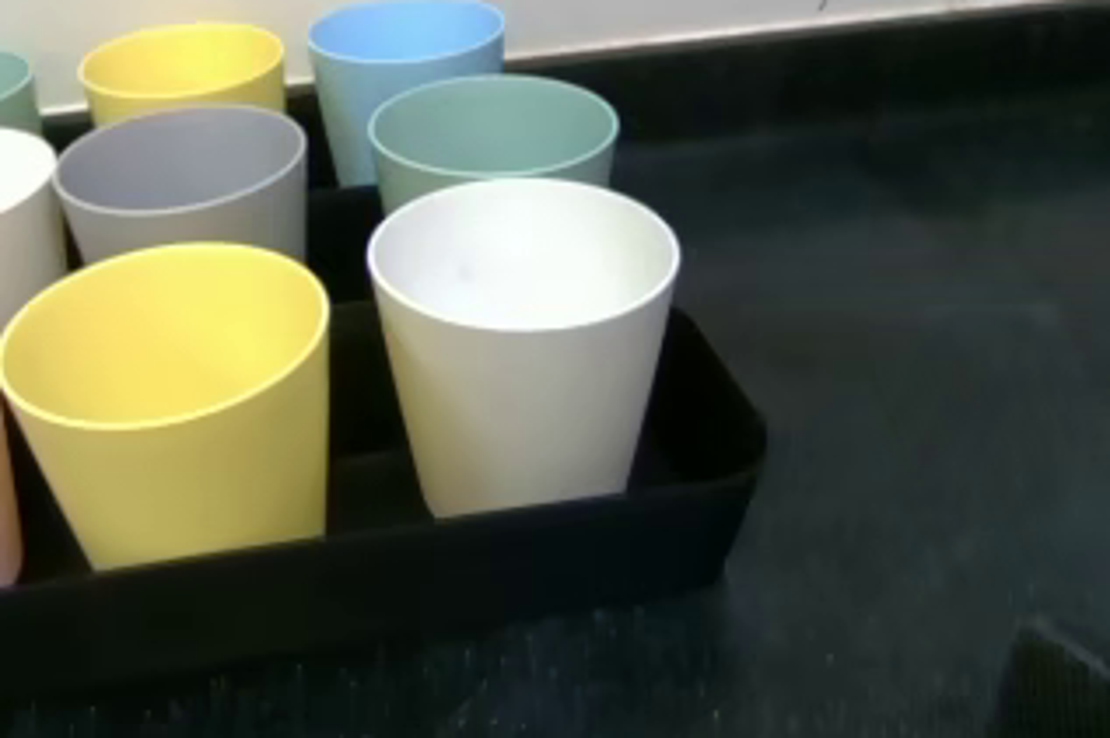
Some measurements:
Q1. If this photo were printed on thin paper and viewed through the back against a light, would the yellow cup located at (x=159, y=365) appear to the right or left of the white cup located at (x=526, y=264)?
A1. Right

Q2. If the arm picks up objects in order from the right of the image to the left, which does it grab first, the yellow cup located at (x=159, y=365) or the white cup located at (x=526, y=264)?
A2. The white cup

Q3. If the photo is rotated 90 degrees clockwise, which ends up farther left: the green cup located at (x=502, y=124) or the yellow cup located at (x=159, y=365)?
A3. The yellow cup

